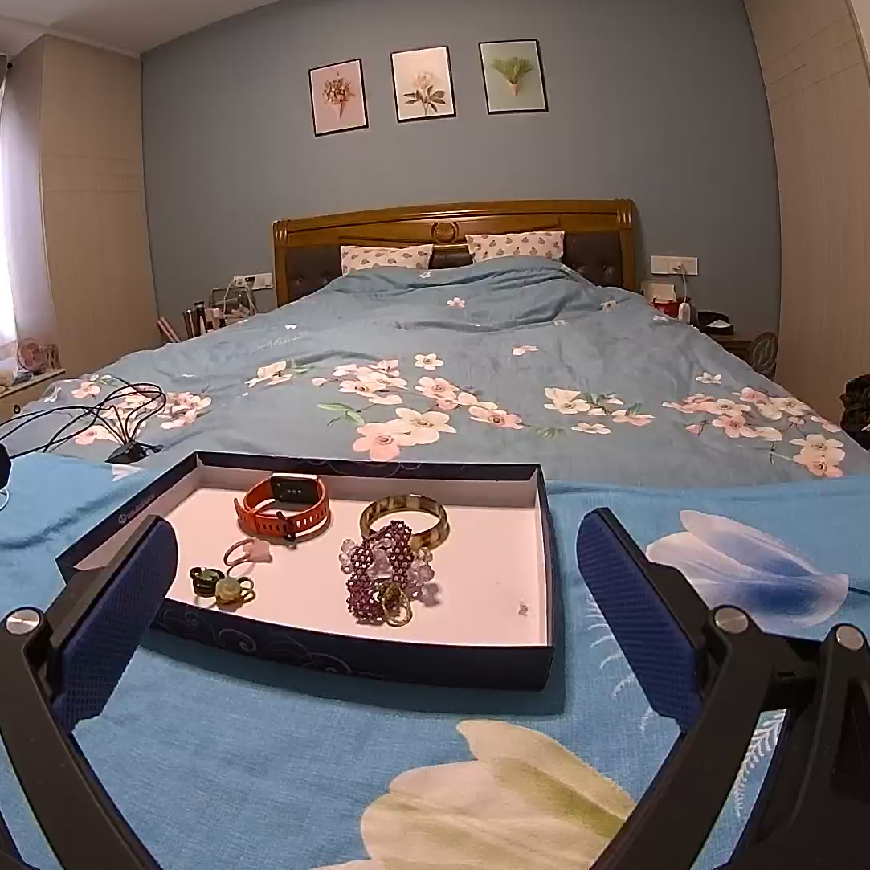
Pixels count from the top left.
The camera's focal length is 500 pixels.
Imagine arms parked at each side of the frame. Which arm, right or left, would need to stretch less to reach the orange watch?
Left
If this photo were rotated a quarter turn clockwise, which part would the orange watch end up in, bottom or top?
Top
